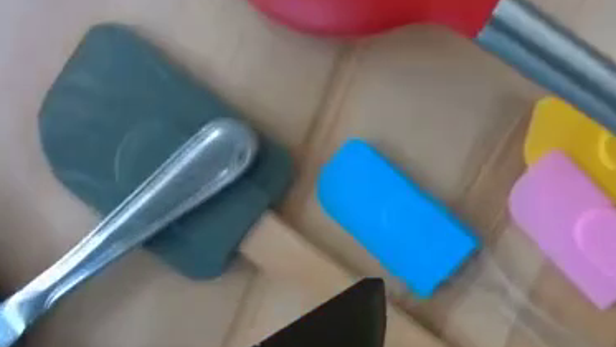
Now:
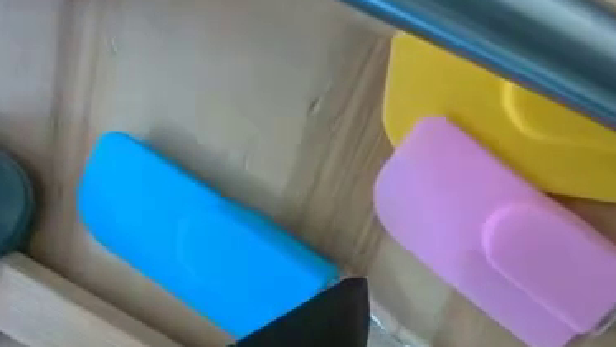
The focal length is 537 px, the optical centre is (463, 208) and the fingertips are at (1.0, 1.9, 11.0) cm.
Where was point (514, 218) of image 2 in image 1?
[595, 218]
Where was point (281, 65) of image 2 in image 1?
[463, 111]
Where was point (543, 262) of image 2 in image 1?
[609, 245]
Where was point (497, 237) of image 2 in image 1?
[584, 228]
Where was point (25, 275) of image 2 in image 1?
[277, 222]
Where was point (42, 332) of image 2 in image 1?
[274, 261]
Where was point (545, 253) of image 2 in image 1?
[611, 240]
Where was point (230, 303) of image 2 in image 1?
[403, 251]
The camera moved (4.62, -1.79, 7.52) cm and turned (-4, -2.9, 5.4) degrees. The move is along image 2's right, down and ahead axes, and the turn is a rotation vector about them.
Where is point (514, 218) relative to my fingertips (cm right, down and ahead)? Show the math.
In image 1: (595, 218)
Lens distortion: small
With the camera's turn undone = (595, 218) rotated by (4, 2.9, -5.4) degrees = (623, 166)
Disparity in x = 623 - 514 = 109 px
Pixels from centre = 623 - 463 = 160 px
Depth = (focal length * move right - pixels from centre * move ahead) / disparity = (537 * 4.62 - 160 * 7.52) / 109 = (2480.94 - 1203.2) / 109 = 1277.74 / 109 = 11.7 cm
Right of the camera = (x - centre x) * depth / focal length = (514 - 463) * 11.7 / 537 = 1.1 cm
Down from the camera = (y - centre y) * depth / focal length = (218 - 208) * 11.7 / 537 = 0.2 cm
From the fingertips = (right, down, depth) - fingertips = (1.1, 0.2, 11.7) - (1.0, 1.9, 11.0) = (0.1, -1.7, 0.7) cm
If I closed now, would that point be between the fingertips? maybe
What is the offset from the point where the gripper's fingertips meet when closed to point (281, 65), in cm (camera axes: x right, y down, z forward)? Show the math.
In image 1: (463, 111)
Lens distortion: small
With the camera's turn undone = (463, 111) rotated by (4, 2.9, -5.4) degrees = (479, 71)
Disparity in x = 479 - 281 = 198 px
Pixels from centre = 479 - 463 = 16 px
Depth = (focal length * move right - pixels from centre * move ahead) / disparity = (537 * 4.62 - 16 * 7.52) / 198 = (2480.94 - 120.32) / 198 = 2360.62 / 198 = 11.9 cm
Right of the camera = (x - centre x) * depth / focal length = (281 - 463) * 11.9 / 537 = -4.0 cm
Down from the camera = (y - centre y) * depth / focal length = (65 - 208) * 11.9 / 537 = -3.2 cm
From the fingertips = (right, down, depth) - fingertips = (-4.0, -3.2, 11.9) - (1.0, 1.9, 11.0) = (-5.0, -5.1, 0.9) cm
If I closed now, would that point be between the fingertips? no
